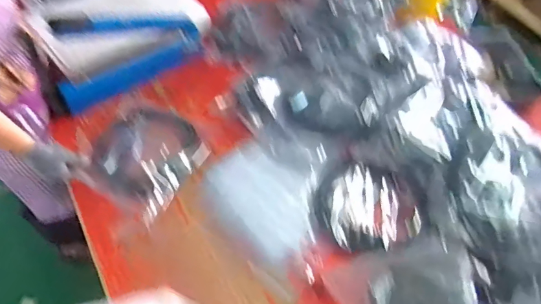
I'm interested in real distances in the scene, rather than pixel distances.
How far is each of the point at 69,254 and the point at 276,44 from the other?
3.517ft

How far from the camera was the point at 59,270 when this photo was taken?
1.471m

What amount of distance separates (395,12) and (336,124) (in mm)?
444

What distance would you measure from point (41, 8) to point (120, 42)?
0.921 feet

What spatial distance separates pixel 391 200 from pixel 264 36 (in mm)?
587

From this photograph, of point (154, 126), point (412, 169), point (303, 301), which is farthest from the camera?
point (154, 126)

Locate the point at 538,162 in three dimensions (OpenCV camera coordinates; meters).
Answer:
(0.564, 0.021, 0.844)

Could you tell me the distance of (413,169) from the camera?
85.2cm

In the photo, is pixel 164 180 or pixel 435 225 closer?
pixel 435 225

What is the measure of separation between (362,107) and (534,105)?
535mm

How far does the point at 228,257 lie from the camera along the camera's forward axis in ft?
2.631

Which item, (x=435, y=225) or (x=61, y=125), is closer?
(x=435, y=225)

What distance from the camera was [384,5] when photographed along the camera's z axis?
112.7 cm

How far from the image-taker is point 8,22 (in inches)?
32.36

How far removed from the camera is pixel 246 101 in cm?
96.7

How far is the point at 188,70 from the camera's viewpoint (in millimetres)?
1081

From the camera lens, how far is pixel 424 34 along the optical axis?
3.665 feet

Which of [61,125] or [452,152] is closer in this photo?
[452,152]

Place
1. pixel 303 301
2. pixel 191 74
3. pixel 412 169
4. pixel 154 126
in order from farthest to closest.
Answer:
pixel 191 74, pixel 154 126, pixel 412 169, pixel 303 301

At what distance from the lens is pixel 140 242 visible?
790mm

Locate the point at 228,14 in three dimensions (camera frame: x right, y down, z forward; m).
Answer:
(-0.123, -0.405, 1.179)

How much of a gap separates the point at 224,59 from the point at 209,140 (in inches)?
10.27

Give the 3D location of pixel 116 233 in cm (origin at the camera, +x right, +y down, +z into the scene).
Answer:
(-30.7, 16.2, 80.0)
